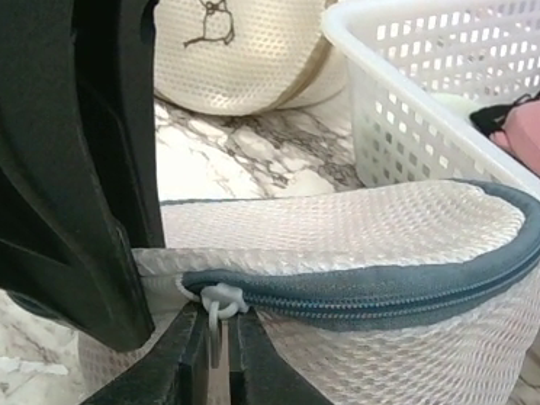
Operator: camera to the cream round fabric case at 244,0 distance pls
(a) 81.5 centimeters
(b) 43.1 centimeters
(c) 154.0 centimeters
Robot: (b) 43.1 centimeters
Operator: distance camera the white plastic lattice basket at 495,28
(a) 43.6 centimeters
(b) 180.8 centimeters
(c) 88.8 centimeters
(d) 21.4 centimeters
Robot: (a) 43.6 centimeters
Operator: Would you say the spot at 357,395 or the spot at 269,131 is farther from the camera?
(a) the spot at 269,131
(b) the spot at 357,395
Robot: (a) the spot at 269,131
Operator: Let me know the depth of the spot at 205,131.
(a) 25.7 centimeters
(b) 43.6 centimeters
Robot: (b) 43.6 centimeters
